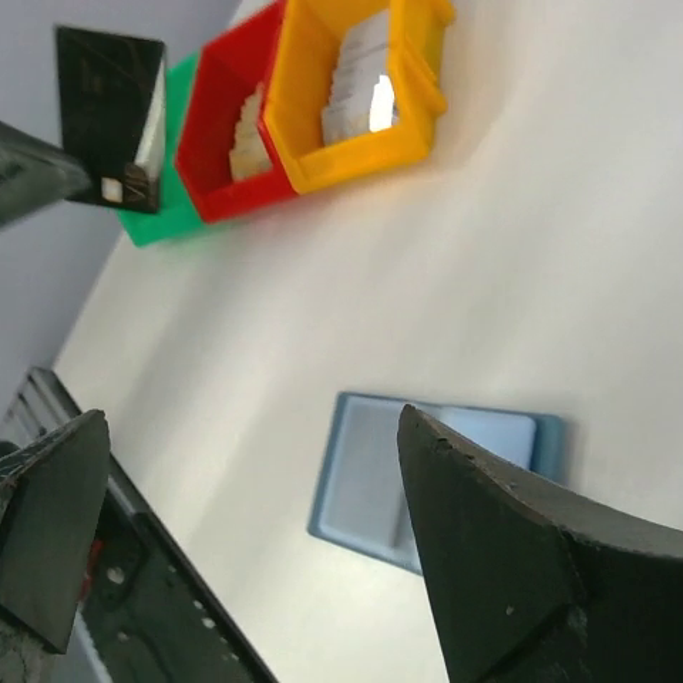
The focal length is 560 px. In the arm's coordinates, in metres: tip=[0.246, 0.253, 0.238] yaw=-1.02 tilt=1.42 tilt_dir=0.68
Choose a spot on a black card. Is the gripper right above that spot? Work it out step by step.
Black card: pixel (108, 74)
Spot straight below the gripper: (541, 532)
Gap right in the image ≈ -0.072 m
Gap up in the image ≈ 0.184 m
Image right, in the arm's axes = (cos(yaw), sin(yaw)) = (cos(-1.02), sin(-1.02)) = (0.523, -0.852)
Image up, in the arm's axes = (-sin(yaw), cos(yaw)) = (0.852, 0.523)
Move = gap right × image right + gap up × image up = -0.072 × (0.523, -0.852) + 0.184 × (0.852, 0.523) = (0.119, 0.158) m
Goal = tip + move = (0.246, 0.253) + (0.119, 0.158) = (0.365, 0.411) m
Length of the move = √(0.119² + 0.158²) = 0.198 m
Lined up (within 0.02 m)? 0.198 ≥ 0.02, so no
